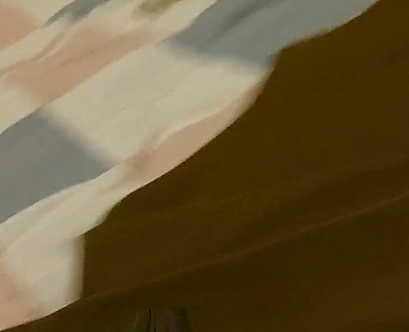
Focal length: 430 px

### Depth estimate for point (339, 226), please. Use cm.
About 20.2 centimeters from the camera.

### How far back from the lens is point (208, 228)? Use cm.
Close to 24.1 centimeters.

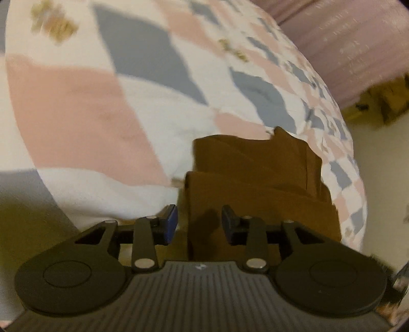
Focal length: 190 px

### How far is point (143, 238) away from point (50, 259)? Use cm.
4.4 centimeters or so.

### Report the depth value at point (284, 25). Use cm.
Looks like 106.6 centimeters.

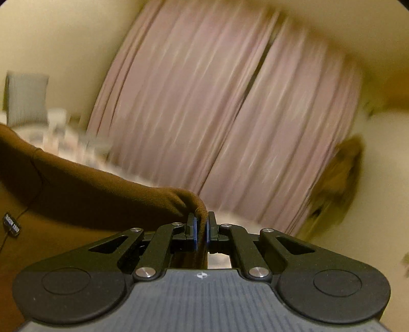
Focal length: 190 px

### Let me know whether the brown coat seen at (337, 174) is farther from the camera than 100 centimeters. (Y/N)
Y

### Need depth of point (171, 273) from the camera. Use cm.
It's roughly 5.7 centimeters from the lens.

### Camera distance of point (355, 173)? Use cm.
Approximately 137.7 centimeters.

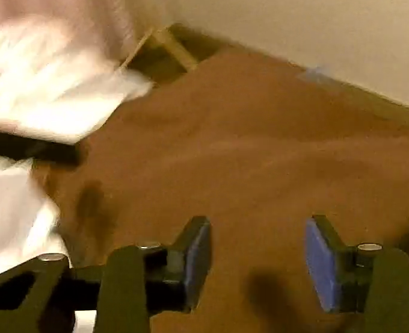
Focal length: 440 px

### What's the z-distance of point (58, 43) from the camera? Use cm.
About 98.2 centimeters from the camera.

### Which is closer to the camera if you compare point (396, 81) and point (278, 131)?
Going with point (278, 131).

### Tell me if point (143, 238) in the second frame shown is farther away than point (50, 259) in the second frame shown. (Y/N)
Y

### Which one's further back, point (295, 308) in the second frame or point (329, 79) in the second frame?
Point (329, 79) in the second frame, by depth.

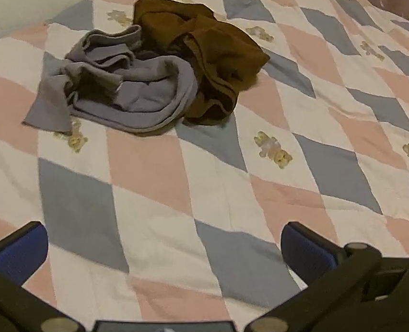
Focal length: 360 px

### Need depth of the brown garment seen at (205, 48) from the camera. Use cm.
Estimated at 63.5 centimeters.

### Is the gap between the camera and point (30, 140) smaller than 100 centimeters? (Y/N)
Y

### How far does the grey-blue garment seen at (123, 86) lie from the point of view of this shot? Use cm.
Depth: 63.7 centimeters.

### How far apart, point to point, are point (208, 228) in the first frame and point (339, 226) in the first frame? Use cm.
Best guess: 7.4 centimeters.

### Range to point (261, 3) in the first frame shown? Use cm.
I'd say 34.7 centimeters.

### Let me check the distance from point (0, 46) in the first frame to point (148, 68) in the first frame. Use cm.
Around 30.6 centimeters, point to point.

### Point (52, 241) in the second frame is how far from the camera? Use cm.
9.8 centimeters or so.

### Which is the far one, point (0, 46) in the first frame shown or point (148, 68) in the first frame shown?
Point (0, 46) in the first frame shown, by depth.

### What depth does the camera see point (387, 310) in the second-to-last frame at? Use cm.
Roughly 7.1 centimeters from the viewpoint.

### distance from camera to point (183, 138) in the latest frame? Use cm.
About 62.2 centimeters from the camera.

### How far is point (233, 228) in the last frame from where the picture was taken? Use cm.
That's 55.9 centimeters.

